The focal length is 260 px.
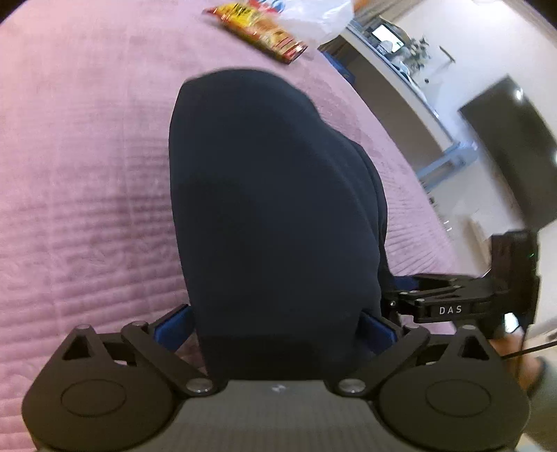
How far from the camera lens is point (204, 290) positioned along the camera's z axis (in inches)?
5.27

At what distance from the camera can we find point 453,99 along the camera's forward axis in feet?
4.485

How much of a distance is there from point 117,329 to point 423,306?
0.245 m

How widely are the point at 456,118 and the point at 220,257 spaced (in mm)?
2018

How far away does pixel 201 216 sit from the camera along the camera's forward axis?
137 millimetres

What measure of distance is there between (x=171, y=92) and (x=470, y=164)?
6.055 ft

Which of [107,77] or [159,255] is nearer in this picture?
[159,255]

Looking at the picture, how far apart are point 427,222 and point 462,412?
0.694 m

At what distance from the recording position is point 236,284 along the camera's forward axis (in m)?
0.132

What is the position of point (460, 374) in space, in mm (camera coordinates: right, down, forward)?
(51, 37, 52)

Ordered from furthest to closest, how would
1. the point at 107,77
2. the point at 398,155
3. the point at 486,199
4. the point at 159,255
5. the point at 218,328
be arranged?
the point at 486,199 > the point at 398,155 > the point at 107,77 > the point at 159,255 > the point at 218,328

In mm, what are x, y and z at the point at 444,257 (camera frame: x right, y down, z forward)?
(441, 43, 588)

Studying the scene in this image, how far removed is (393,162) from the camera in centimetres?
67.6

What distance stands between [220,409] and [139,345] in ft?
0.137

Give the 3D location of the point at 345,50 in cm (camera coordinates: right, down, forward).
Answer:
(61.3, -169.5, 181.1)

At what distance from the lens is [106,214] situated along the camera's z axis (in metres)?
0.171

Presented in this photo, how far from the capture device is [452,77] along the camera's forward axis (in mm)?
1318

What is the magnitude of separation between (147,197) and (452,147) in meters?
1.427

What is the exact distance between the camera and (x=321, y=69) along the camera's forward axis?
0.757 metres

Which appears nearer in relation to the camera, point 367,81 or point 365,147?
point 365,147

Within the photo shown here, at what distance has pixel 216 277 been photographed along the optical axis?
0.437ft

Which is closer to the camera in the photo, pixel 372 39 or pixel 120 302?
pixel 120 302

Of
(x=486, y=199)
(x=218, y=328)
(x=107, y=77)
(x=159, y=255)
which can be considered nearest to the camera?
(x=218, y=328)
